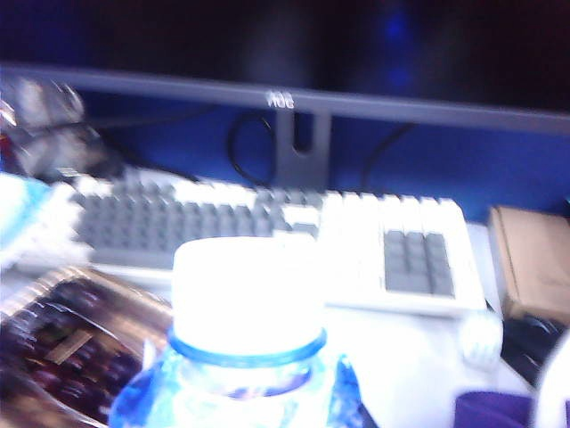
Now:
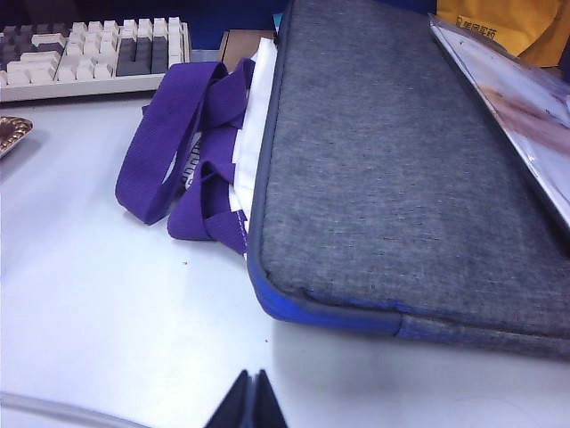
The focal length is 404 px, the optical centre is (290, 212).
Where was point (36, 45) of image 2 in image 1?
[291, 223]
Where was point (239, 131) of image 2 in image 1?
out of view
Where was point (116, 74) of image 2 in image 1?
[386, 286]
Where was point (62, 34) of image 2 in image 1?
[316, 207]
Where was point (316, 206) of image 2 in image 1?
out of view
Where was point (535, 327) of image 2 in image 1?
out of view
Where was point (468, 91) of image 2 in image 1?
out of view
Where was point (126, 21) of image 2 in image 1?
[388, 199]
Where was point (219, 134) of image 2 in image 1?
out of view
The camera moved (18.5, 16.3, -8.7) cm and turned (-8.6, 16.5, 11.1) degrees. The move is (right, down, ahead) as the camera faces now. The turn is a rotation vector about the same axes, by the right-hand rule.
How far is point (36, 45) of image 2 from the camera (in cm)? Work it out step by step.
Match in image 1: (291, 223)
Lens distortion: small
With the camera's turn undone = (291, 223) rotated by (8.6, -16.5, -11.1) degrees = (168, 173)
Disparity in x = 168 - 36 = 132 px
Pixels from centre = 168 - 290 = -122 px
Depth = (focal length * move right - pixels from centre * move ahead) / disparity = (404 * 18.5 - (-122) * (-8.7)) / 132 = (7474 - 1061.4) / 132 = 6412.6 / 132 = 48.6 cm
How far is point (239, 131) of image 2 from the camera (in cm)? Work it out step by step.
Match in image 1: out of view, so can't triangulate
Depth: about 35.6 cm
